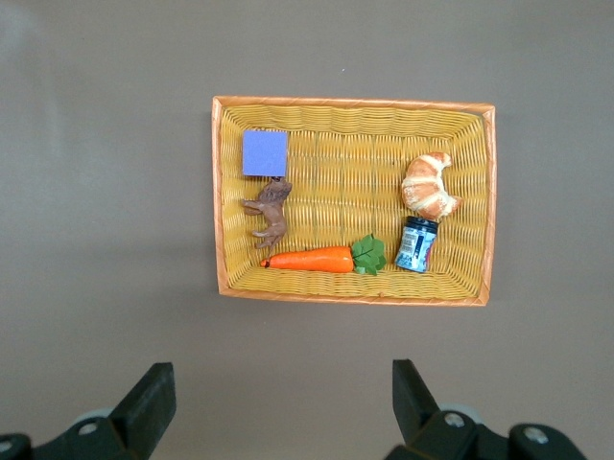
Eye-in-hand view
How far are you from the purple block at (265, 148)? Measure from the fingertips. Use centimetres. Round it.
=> 39 centimetres.
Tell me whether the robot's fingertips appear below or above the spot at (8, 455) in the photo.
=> The robot's fingertips appear above the spot at (8, 455) in the photo.
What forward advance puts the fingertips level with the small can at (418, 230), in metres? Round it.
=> Approx. 0.38 metres.
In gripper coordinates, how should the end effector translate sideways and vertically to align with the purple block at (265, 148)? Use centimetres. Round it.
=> Shift 5 centimetres to the left and 13 centimetres up.
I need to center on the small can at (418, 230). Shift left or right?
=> Right, no doubt.
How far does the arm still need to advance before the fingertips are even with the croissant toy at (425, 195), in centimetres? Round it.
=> That'd be 38 centimetres.
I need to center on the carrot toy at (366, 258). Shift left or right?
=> Should be right.
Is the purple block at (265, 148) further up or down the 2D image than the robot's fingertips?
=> In the 2D image, the purple block at (265, 148) appears further up.
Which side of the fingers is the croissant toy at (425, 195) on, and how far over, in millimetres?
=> I'd say 181 millimetres to the right.
